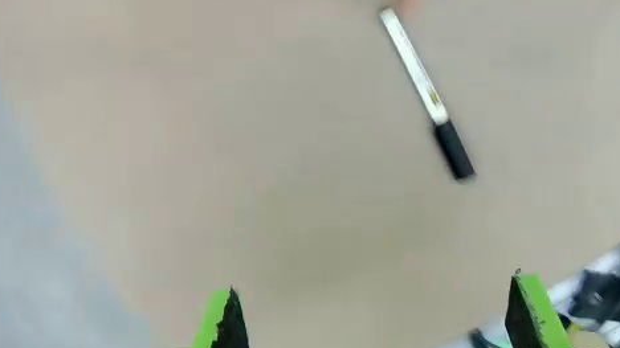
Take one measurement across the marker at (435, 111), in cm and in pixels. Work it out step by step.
True span: about 13.6 cm
Edges: (387, 8), (466, 178)
Apparent span = sqrt((466 - 387)^2 + (178 - 8)^2) = 187 px
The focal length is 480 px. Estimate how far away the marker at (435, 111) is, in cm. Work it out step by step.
Distance = focal length * true span / apparent span = 480 * 13.6 / 187 = 34.9 cm
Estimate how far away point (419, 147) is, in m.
0.349
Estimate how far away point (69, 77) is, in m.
0.341
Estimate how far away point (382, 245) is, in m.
0.361
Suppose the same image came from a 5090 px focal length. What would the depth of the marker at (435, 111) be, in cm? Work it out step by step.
Distance = focal length * true span / apparent span = 5090 * 13.6 / 187 = 370.2 cm
